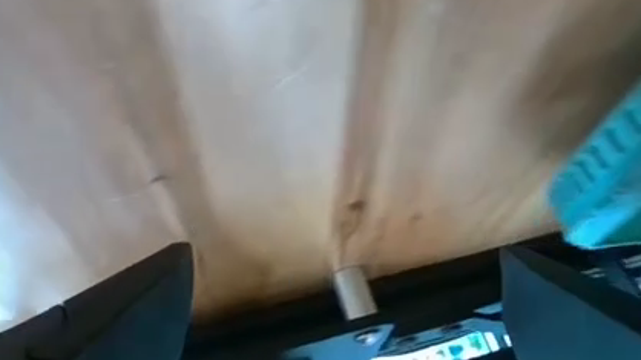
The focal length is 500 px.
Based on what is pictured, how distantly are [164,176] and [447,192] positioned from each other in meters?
0.088

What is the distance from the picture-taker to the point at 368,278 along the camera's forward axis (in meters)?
0.207

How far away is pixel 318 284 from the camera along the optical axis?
7.76 inches

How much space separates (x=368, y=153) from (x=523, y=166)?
61 mm

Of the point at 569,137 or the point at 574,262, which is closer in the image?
the point at 569,137

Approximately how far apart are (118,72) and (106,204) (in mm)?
41

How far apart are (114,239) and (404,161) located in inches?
3.09

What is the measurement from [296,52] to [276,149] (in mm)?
29

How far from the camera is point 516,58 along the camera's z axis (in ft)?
0.358

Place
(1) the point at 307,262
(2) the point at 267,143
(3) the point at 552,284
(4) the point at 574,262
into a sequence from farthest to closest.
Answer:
(4) the point at 574,262
(1) the point at 307,262
(2) the point at 267,143
(3) the point at 552,284

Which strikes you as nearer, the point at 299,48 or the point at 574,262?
the point at 299,48

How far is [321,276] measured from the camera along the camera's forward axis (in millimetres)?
191

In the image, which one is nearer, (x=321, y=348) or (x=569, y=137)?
(x=569, y=137)

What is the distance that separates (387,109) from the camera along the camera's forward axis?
0.112 meters

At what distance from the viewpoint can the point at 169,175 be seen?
11.0cm

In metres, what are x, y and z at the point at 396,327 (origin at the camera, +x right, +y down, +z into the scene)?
(0.031, 0.061, 0.206)

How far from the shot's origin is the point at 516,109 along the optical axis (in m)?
0.127

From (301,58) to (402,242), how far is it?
0.357 ft

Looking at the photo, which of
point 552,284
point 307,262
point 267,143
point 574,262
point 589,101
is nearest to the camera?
point 552,284

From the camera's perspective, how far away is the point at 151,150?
0.101 meters

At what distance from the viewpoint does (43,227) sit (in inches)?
4.45

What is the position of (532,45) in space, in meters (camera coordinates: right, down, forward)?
(0.045, -0.029, 0.107)

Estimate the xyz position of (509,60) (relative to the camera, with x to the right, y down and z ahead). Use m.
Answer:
(0.041, -0.026, 0.109)
